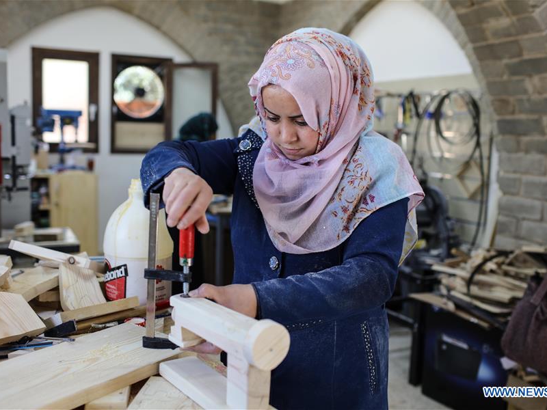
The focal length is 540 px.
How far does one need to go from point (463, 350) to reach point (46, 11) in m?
6.11

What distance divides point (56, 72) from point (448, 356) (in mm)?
5875

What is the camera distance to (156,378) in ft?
3.44

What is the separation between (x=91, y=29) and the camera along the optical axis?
694 centimetres

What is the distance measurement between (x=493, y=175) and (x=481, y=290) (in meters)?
2.09

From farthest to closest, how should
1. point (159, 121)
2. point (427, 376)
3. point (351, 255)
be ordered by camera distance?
point (159, 121) → point (427, 376) → point (351, 255)

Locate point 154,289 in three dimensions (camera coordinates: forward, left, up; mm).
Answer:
(1123, 247, -175)

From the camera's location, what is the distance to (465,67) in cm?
489

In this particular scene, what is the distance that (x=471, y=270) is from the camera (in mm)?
3057

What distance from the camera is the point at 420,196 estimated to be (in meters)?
1.24

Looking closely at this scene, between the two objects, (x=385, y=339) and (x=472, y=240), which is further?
(x=472, y=240)

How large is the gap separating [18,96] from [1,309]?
6.24 metres

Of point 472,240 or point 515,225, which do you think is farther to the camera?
point 472,240

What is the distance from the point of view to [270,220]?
50.4 inches

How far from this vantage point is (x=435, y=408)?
3.20 metres

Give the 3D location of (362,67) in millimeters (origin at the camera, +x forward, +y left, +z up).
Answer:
(1358, -225, 346)

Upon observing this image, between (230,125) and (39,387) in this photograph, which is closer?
(39,387)

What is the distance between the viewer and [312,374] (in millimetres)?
1201

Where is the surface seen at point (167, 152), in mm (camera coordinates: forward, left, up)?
(1233, 242, 121)

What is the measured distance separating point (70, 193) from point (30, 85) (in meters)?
1.58

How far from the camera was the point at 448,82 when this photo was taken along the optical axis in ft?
16.6

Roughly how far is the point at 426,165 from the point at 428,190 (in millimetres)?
1141

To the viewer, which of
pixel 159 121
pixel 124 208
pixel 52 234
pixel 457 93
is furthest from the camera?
pixel 159 121
